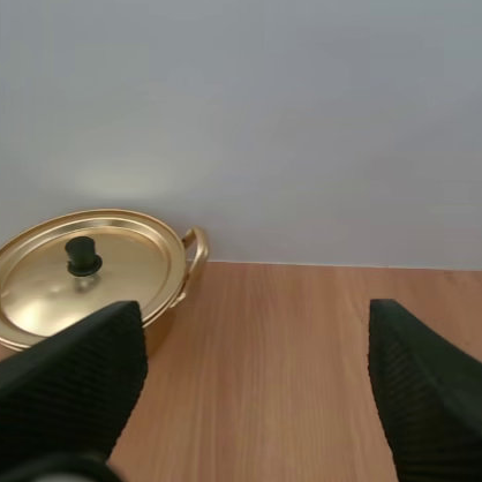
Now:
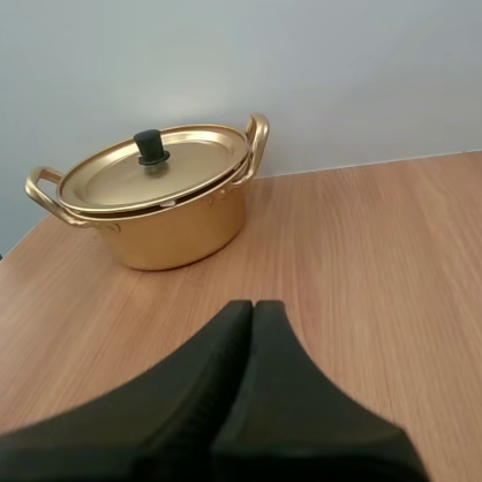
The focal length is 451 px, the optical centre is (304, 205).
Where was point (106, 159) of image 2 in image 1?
[29, 244]
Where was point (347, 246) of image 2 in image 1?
[267, 376]
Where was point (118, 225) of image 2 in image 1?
hidden
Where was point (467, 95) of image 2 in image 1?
[399, 223]
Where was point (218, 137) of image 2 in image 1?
[155, 235]
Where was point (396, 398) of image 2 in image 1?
out of view
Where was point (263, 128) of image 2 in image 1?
[204, 250]
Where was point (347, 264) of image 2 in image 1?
[265, 402]
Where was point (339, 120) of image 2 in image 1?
[277, 225]
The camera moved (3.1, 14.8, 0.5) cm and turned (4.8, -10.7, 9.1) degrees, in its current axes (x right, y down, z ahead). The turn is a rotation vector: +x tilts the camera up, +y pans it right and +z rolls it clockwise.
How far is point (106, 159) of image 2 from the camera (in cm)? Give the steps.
In image 1: (29, 244)
Lens distortion: small
Without the rotation = (29, 244) rotated by (-4.8, 10.7, -9.1) degrees = (142, 311)
Disparity in y = 311 - 159 = 152 px
Pixels from centre = 311 - 205 = 106 px
Depth = (focal length × move down - pixels from centre × move ahead) / disparity = (451 × 14.8 - 106 × 0.5) / 152 = (6674.8 - 53) / 152 = 6621.8 / 152 = 43.6 cm
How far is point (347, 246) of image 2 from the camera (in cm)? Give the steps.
In image 1: (267, 376)
Lens distortion: small
Without the rotation = (267, 376) rotated by (-4.8, 10.7, -9.1) degrees = (383, 419)
Disparity in y = 419 - 246 = 173 px
Pixels from centre = 419 - 205 = 214 px
Depth = (focal length × move down - pixels from centre × move ahead) / disparity = (451 × 14.8 - 214 × 0.5) / 173 = (6674.8 - 107) / 173 = 6567.8 / 173 = 38.0 cm
